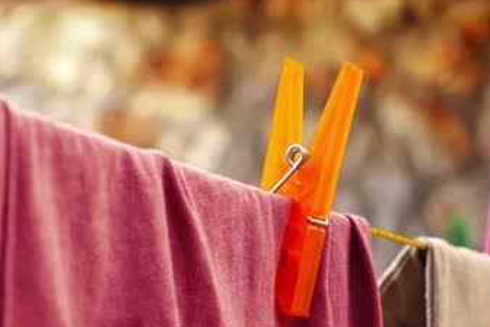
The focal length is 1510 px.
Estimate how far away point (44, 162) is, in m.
0.356
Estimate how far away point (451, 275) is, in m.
0.505
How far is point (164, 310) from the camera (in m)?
0.381
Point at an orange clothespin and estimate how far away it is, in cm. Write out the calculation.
Pixel: (308, 178)
Endpoints: (293, 313), (343, 64)
Apparent size = √((343 − 293)² + (313 − 64)²) = 254 px
Real size ≈ 7.5 cm
Distance from the camera = focal length × real size / apparent size = 1510 × 7.5 / 254 = 44.6 cm
